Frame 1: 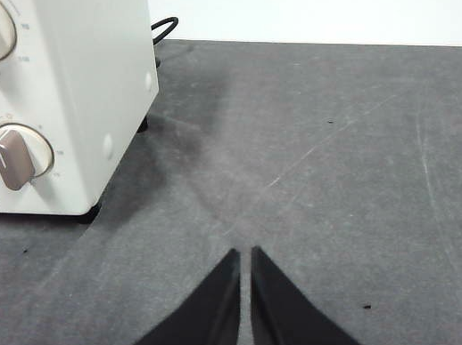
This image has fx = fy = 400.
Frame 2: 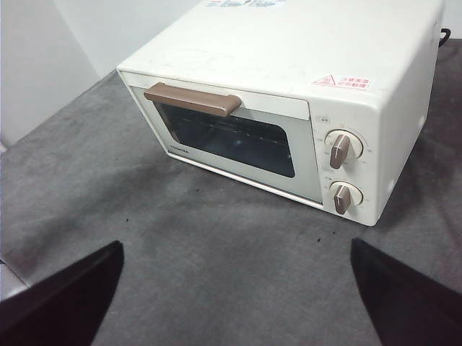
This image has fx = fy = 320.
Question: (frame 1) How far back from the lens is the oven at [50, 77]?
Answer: Its depth is about 21.8 centimetres.

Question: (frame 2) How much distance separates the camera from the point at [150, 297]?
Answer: 42.8 centimetres.

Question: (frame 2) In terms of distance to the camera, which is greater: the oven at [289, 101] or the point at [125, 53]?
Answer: Farther: the point at [125, 53]

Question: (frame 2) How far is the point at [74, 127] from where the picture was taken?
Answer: Estimated at 79.6 centimetres.

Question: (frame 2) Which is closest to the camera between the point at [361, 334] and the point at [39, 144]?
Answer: The point at [361, 334] is in front.

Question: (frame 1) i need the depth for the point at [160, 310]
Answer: Looks like 24.4 centimetres.

